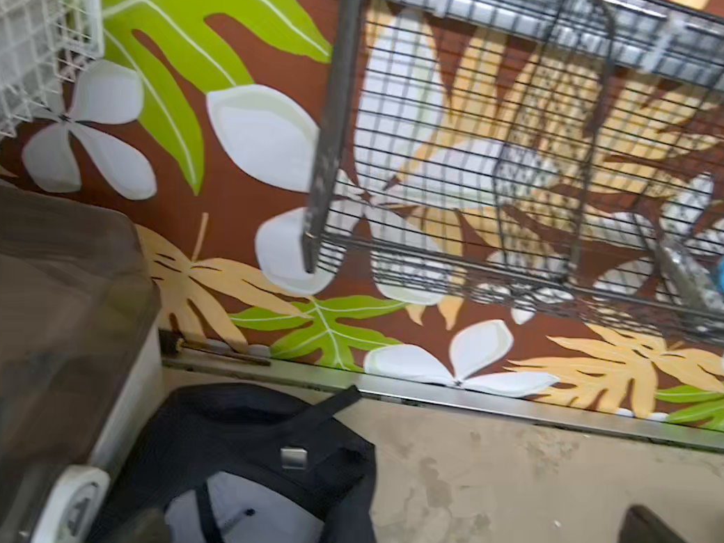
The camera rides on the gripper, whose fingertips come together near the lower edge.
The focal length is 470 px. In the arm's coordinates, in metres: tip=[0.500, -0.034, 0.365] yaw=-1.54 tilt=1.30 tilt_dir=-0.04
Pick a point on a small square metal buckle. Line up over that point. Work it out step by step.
Small square metal buckle: at (293, 457)
Spot straight below the gripper: below the picture
Offset right in the picture ≈ -0.019 m
Offset up in the picture ≈ 0.149 m
Picture right, in the arm's axes = (cos(yaw), sin(yaw)) = (cos(-1.54), sin(-1.54)) = (0.031, -1.000)
Picture up, in the arm's axes = (-sin(yaw), cos(yaw)) = (1.000, 0.031)
Move = offset right × picture right + offset up × picture up = -0.019 × (0.031, -1.000) + 0.149 × (1.000, 0.031) = (0.148, 0.024) m
Goal = tip + move = (0.500, -0.034) + (0.148, 0.024) = (0.648, -0.010) m
Length of the move = √(0.148² + 0.024²) = 0.150 m
Lined up before the move (within 0.02 m)? 0.150 ≥ 0.02, so no
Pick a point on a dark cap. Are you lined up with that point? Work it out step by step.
Dark cap: at (349, 534)
Spot straight below the gripper: below the picture
Offset right in the picture ≈ 0.032 m
Offset up in the picture ≈ 0.103 m
Picture right, in the arm's axes = (cos(yaw), sin(yaw)) = (cos(-1.54), sin(-1.54)) = (0.031, -1.000)
Picture up, in the arm's axes = (-sin(yaw), cos(yaw)) = (1.000, 0.031)
Move = offset right × picture right + offset up × picture up = 0.032 × (0.031, -1.000) + 0.103 × (1.000, 0.031) = (0.104, -0.029) m
Goal = tip + move = (0.500, -0.034) + (0.104, -0.029) = (0.604, -0.063) m
Length of the move = √(0.104² + (-0.029)²) = 0.108 m
Lined up (within 0.02 m)? 0.108 ≥ 0.02, so no
